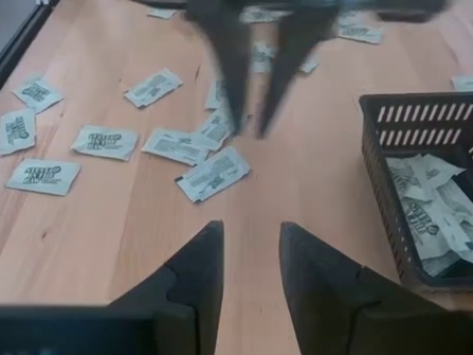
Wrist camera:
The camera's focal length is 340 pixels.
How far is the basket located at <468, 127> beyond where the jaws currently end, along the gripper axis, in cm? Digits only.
19.0
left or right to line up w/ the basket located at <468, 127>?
right
